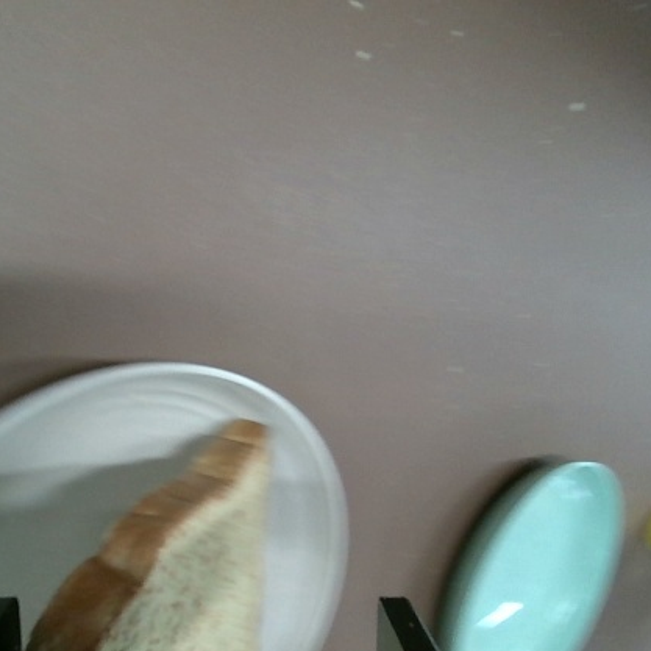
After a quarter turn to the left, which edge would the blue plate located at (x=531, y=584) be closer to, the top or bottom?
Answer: Top.
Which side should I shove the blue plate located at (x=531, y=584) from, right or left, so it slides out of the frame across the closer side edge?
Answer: Left.
